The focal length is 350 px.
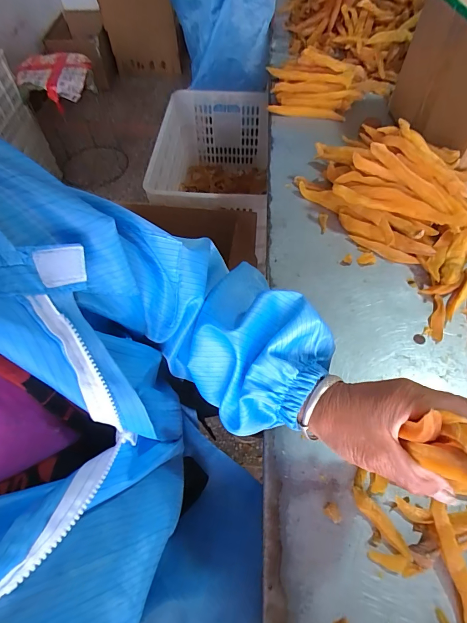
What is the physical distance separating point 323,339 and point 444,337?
0.243 meters

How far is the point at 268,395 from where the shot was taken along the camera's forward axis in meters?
0.299

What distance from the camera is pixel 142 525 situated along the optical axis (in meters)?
0.293

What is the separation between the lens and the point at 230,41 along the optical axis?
0.995 meters

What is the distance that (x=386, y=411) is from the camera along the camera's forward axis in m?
0.258

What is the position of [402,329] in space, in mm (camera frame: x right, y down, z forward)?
(230, 24, 481)

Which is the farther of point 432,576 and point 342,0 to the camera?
point 342,0

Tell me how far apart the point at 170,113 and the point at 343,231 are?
0.887 m

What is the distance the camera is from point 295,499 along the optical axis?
0.372 meters

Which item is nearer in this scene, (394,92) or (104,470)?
(104,470)

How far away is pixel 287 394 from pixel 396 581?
0.216 metres

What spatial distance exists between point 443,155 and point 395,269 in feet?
0.609

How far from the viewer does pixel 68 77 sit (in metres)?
1.412

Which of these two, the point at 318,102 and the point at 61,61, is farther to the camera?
the point at 61,61

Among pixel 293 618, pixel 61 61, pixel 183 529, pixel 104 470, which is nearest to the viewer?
pixel 104 470

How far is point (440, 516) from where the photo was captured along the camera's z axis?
348 mm

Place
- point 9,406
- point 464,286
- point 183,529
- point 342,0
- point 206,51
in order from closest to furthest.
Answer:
point 9,406 < point 183,529 < point 464,286 < point 342,0 < point 206,51

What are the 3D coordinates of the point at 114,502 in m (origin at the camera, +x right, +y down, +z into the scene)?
(-0.098, 0.158, 0.293)

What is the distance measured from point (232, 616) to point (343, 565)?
0.123 metres

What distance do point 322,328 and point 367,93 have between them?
26.50 inches

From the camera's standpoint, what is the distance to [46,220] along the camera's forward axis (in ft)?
0.806

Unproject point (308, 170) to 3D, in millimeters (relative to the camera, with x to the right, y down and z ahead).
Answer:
(142, -267, 669)

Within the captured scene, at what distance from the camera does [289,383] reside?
30.0cm
